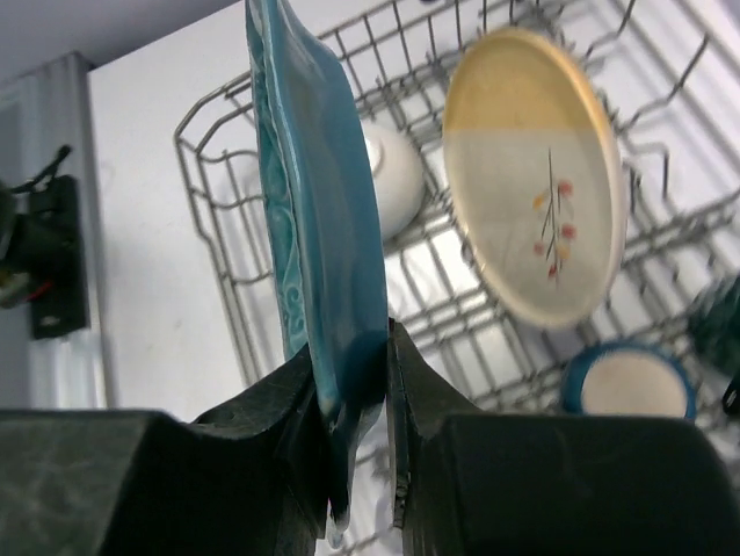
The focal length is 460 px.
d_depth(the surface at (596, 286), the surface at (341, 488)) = 166 millimetres
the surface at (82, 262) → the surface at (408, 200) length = 390 millimetres
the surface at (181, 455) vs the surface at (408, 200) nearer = the surface at (181, 455)
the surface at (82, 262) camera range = 530 millimetres
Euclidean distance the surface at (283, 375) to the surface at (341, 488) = 31 millimetres
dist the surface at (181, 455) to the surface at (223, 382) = 450 millimetres
